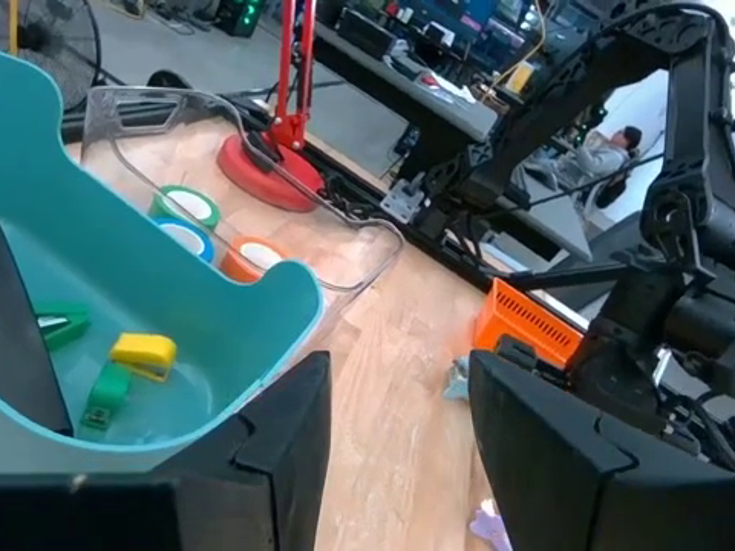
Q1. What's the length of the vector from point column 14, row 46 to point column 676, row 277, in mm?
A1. 1305 mm

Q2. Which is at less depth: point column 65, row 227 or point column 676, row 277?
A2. Point column 65, row 227

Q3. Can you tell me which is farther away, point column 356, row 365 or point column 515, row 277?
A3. Point column 515, row 277

